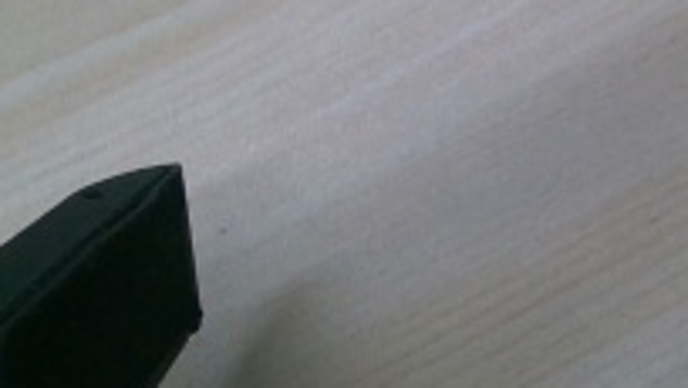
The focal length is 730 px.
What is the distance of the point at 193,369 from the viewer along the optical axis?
0.116 meters

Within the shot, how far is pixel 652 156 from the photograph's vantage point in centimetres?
11.0

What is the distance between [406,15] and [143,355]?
0.072 meters

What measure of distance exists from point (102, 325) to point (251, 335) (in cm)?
4.3

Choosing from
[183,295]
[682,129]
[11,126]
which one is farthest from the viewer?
[11,126]

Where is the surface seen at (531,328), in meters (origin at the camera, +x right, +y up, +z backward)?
(0.028, -0.020, -0.107)

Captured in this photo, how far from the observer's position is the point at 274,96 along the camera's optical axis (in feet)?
0.416

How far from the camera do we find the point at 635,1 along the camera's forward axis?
118mm

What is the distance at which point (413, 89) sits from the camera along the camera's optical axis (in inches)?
4.80

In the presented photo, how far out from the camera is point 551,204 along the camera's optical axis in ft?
0.365

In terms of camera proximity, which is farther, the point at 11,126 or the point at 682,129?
the point at 11,126

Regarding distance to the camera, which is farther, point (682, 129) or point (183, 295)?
point (682, 129)

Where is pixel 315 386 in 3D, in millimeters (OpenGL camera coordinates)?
(-4, -28, -111)

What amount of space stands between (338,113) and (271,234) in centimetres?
2.3

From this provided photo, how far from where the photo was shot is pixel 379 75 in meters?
0.124

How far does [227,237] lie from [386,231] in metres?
0.025

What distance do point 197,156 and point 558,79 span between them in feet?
0.200

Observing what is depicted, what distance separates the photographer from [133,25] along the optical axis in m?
0.137

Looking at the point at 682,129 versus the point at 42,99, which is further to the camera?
the point at 42,99

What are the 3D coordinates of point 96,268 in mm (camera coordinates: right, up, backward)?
(-23, -7, -74)

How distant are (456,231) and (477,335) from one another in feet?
0.053

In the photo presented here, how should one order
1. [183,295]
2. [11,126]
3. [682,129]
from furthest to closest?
1. [11,126]
2. [682,129]
3. [183,295]

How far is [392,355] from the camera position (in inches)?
4.33
